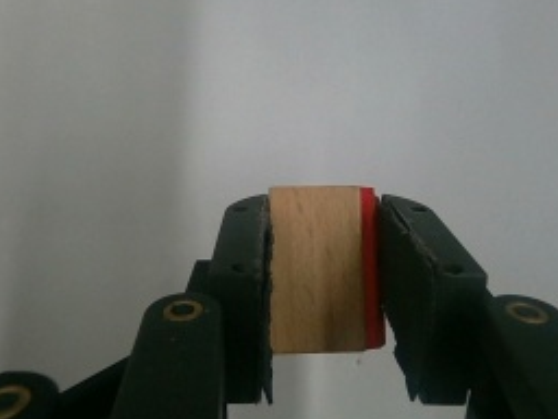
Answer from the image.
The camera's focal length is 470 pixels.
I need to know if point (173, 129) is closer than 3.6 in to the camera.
No.
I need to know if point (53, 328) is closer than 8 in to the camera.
Yes.
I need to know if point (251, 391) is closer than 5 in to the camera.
Yes.
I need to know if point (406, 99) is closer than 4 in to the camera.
No.
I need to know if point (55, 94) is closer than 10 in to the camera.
Yes.
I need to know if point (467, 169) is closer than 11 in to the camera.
Yes.
